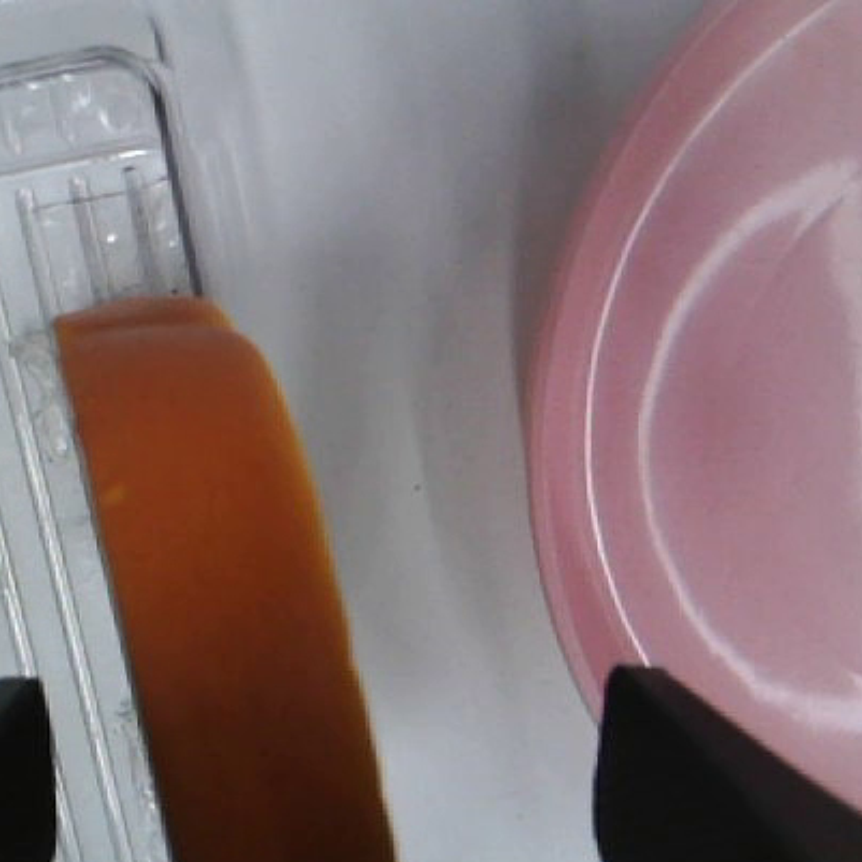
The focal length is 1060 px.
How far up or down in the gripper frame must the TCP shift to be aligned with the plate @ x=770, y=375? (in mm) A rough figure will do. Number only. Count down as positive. -16
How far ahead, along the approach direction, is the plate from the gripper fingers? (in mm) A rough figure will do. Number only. 97
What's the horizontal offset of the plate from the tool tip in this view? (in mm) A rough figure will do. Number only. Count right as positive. +89
